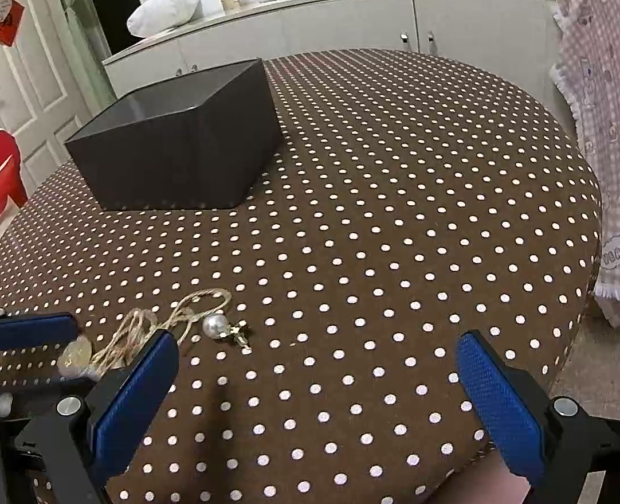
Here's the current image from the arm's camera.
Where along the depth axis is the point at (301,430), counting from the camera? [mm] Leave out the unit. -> 110
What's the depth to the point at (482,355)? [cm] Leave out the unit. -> 9.2
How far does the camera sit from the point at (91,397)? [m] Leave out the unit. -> 0.072
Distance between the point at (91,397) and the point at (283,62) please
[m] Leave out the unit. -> 0.497
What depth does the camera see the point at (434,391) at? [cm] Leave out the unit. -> 11.0
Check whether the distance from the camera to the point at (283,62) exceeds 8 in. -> Yes
